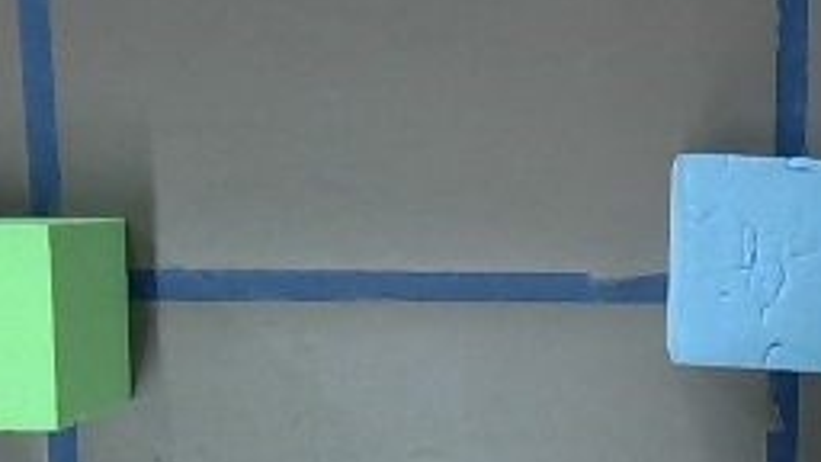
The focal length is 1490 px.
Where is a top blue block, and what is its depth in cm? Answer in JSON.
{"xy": [774, 235], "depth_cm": 42.1}
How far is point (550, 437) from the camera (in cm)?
49.2
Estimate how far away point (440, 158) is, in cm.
47.9
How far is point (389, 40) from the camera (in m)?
0.47
